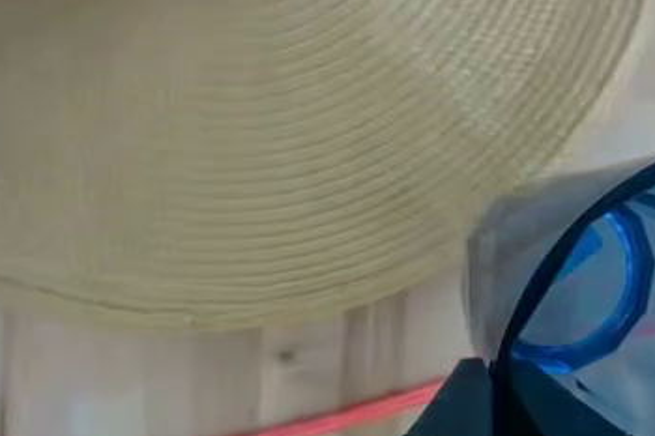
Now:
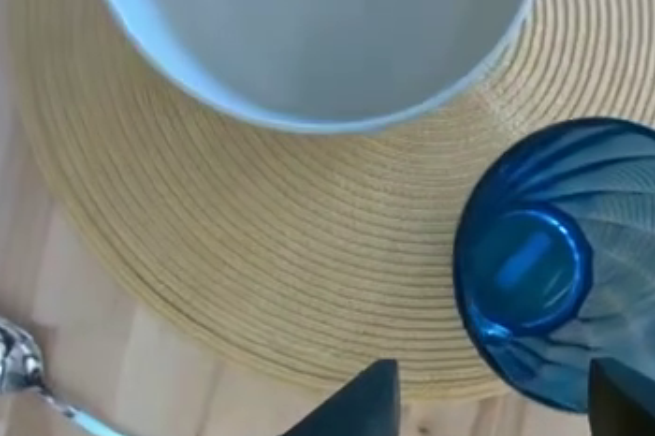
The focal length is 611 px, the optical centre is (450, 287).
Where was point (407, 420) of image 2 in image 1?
[264, 346]
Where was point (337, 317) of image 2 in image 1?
[152, 234]
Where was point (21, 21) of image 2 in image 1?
out of view
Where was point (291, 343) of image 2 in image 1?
[98, 274]
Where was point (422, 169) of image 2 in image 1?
[229, 32]
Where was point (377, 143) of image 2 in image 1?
[162, 2]
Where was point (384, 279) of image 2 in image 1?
[204, 180]
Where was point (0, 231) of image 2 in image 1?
out of view
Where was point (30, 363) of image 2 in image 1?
out of view
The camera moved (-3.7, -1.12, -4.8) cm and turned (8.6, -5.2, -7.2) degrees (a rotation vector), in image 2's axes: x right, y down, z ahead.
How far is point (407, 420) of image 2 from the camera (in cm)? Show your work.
In image 1: (264, 346)
Lens distortion: small
Without the rotation = (264, 346) rotated by (-8.6, 5.2, 7.2) degrees = (308, 417)
Shift in x = 308 - 407 = -99 px
Pixels from centre = 308 - 450 = -142 px
Depth = (focal length * move right - pixels from centre * move ahead) / shift = (611 * (-3.7) - (-142) * (-4.8)) / (-99) = (-2260.7 - 681.6) / (-99) = -2942.3 / (-99) = 29.7 cm
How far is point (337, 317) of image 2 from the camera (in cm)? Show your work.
In image 1: (152, 234)
Lens distortion: small
Without the rotation = (152, 234) rotated by (-8.6, 5.2, 7.2) degrees = (222, 294)
Shift in x = 222 - 337 = -115 px
Pixels from centre = 222 - 450 = -228 px
Depth = (focal length * move right - pixels from centre * move ahead) / shift = (611 * (-3.7) - (-228) * (-4.8)) / (-115) = (-2260.7 - 1094.4) / (-115) = -3355.1 / (-115) = 29.2 cm
